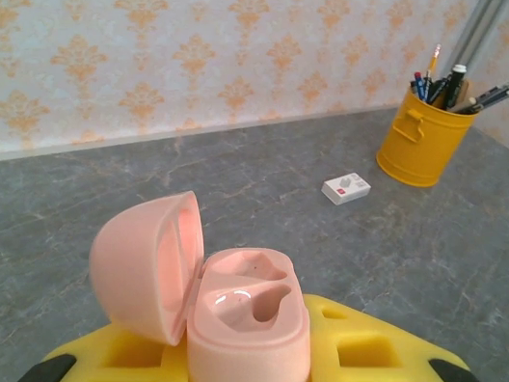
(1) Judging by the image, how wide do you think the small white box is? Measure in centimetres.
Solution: About 3.3 cm.
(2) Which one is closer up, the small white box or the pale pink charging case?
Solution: Going with the pale pink charging case.
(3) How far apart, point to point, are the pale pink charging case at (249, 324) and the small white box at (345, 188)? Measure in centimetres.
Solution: Around 41.5 cm.
